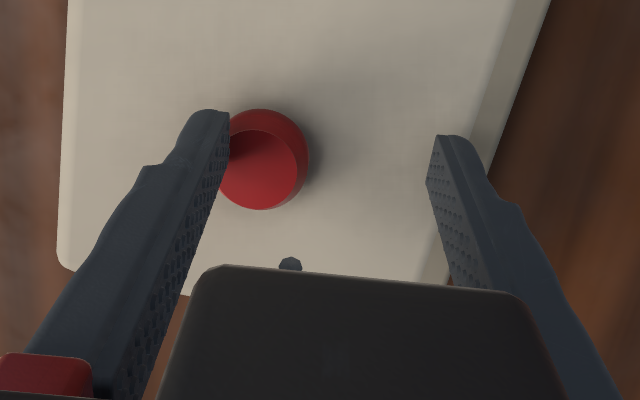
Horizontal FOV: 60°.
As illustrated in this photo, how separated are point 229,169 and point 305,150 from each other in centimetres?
2.5

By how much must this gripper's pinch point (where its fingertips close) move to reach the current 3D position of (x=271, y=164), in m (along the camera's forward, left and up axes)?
(0.003, 0.018, -0.005)

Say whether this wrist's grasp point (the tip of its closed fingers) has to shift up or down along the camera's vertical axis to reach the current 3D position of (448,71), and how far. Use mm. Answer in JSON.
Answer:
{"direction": "up", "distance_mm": 24}

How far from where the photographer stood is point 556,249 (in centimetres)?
24.5

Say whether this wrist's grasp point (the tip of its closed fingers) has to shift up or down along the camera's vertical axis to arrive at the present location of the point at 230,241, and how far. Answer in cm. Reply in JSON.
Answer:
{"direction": "down", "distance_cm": 3.1}

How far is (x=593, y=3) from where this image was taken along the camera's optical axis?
0.206m

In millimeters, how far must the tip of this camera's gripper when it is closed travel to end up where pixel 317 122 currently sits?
17

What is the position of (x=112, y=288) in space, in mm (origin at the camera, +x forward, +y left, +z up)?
(92, 34, -15)

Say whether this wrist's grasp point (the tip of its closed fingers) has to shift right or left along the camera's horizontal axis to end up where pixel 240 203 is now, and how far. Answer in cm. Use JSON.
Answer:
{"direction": "left", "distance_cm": 2.9}

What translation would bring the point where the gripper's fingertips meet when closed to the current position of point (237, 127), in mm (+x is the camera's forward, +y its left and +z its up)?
(2, 29, 6)

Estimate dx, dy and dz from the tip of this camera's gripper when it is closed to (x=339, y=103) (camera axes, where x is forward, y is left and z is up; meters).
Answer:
(0.011, -0.003, 0.015)

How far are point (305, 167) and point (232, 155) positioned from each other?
0.077 feet

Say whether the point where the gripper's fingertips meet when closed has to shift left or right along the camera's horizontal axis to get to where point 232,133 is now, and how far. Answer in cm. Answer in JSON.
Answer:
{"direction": "left", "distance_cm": 3.0}

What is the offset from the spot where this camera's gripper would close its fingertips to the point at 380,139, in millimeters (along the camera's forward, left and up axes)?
(15, -17, 4)

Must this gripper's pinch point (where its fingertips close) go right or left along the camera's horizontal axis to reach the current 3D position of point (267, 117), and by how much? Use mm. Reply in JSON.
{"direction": "left", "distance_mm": 19}

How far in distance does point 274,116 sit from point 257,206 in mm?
29

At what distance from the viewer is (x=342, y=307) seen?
4.7 cm

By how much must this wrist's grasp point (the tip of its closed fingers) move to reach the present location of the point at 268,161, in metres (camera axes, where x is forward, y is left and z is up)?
(0.003, 0.019, -0.004)

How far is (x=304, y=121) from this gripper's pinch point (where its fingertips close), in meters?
0.018

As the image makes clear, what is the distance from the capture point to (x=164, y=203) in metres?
0.115
